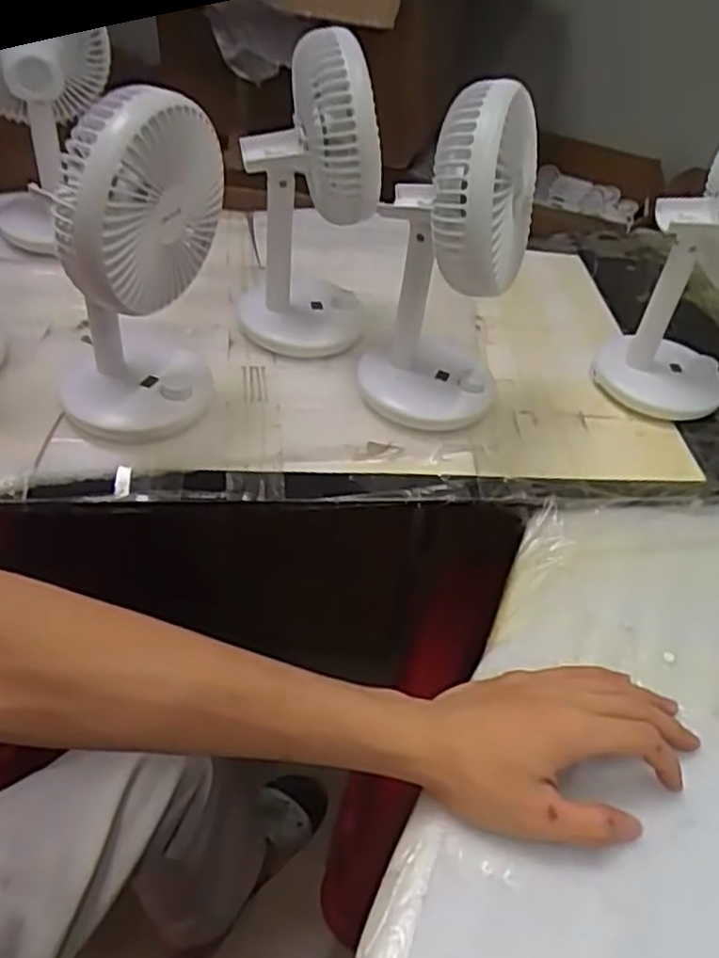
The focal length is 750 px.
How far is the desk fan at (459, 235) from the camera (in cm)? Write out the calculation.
Edge pixels: (471, 83), (427, 431)
True span ≈ 25.9 cm
Span in pixels = √((471 − 427)² + (431 − 83)²) = 351 px
Depth = focal length × true span / span in pixels = 750 × 25.9 / 351 = 55.3 cm
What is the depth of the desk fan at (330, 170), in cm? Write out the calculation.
Edge pixels: (311, 30), (307, 359)
True span ≈ 25.9 cm
Span in pixels = √((311 − 307)² + (359 − 30)²) = 329 px
Depth = focal length × true span / span in pixels = 750 × 25.9 / 329 = 59.0 cm
